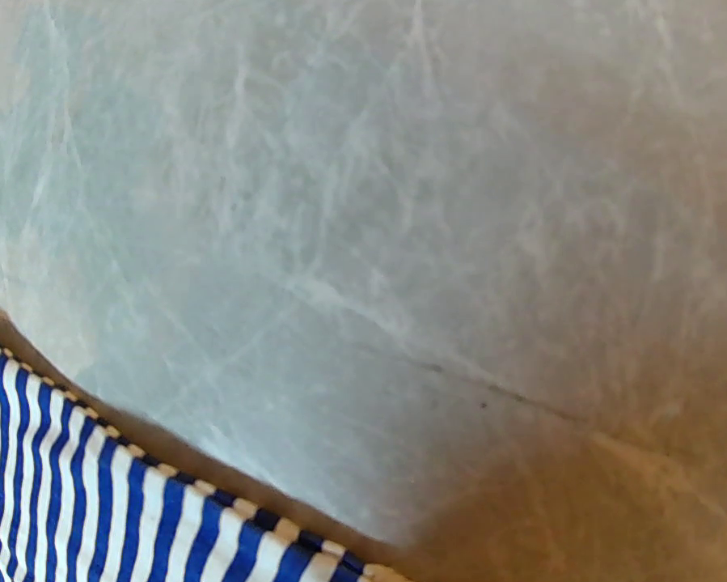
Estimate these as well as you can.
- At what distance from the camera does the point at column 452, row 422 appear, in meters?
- 0.084 m.
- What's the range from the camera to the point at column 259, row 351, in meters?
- Approximately 0.095 m.
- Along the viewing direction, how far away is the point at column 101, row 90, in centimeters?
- 11.1 cm from the camera.
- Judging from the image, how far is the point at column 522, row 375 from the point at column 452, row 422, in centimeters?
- Roughly 1.3 cm in a straight line.
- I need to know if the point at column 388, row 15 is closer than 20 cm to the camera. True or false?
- true
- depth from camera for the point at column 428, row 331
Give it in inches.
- Around 3.4 in.
